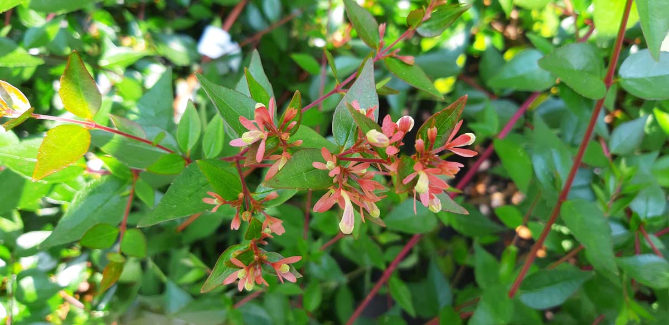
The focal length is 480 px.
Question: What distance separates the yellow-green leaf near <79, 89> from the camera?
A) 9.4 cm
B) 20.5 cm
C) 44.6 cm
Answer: B

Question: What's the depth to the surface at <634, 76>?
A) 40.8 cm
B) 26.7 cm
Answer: B

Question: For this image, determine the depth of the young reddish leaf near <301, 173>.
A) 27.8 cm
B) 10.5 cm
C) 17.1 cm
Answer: C

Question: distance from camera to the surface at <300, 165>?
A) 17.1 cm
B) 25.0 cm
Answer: A

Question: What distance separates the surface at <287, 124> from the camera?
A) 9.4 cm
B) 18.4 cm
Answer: B

